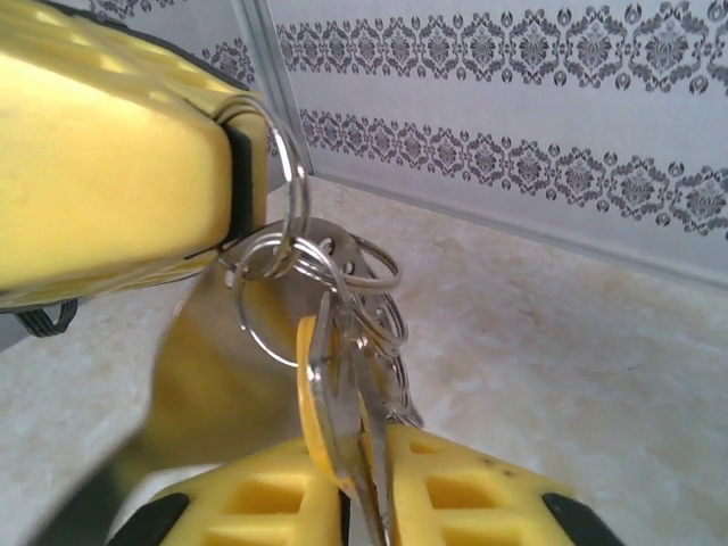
depth separation the spot at pixel (x=703, y=292) to the spot at pixel (x=526, y=214) (cm): 14.5
distance between the key at (x=328, y=398) and the spot at pixel (x=703, y=292) (cm): 48.5
the spot at pixel (x=406, y=460) z-depth (cm): 7.4
viewer distance to the key at (x=328, y=398) (cm): 7.1
